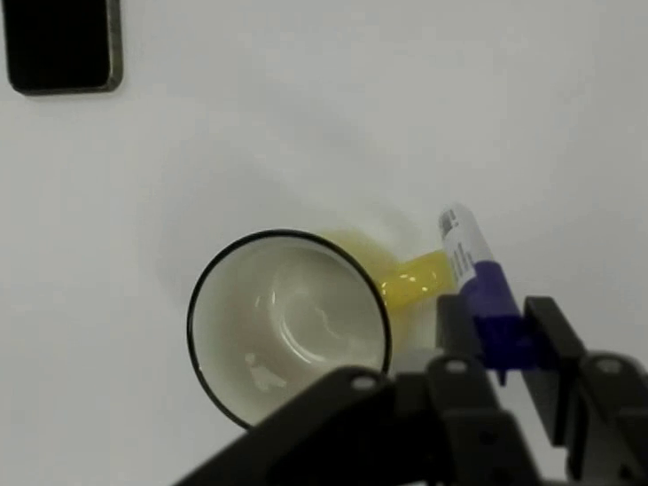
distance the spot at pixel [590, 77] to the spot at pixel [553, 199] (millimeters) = 64
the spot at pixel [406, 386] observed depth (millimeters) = 127
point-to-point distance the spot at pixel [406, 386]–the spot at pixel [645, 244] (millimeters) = 246
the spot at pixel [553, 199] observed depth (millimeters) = 333
